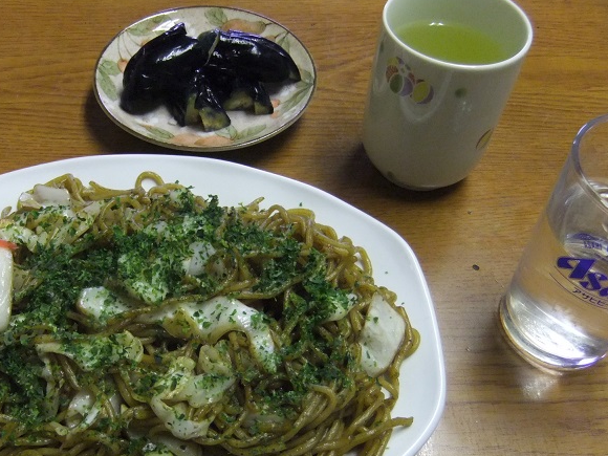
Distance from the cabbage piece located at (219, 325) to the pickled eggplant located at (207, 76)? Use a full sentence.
As the crow flies, the pickled eggplant located at (207, 76) to the cabbage piece located at (219, 325) is 19 cm.
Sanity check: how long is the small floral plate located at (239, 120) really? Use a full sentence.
The maximum extent of the small floral plate located at (239, 120) is roughly 12 cm.
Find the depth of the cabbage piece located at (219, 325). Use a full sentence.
The z-distance from the camera to the cabbage piece located at (219, 325) is 36 cm.
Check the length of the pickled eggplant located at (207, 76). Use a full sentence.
The longest measurement of the pickled eggplant located at (207, 76) is around 10 cm.
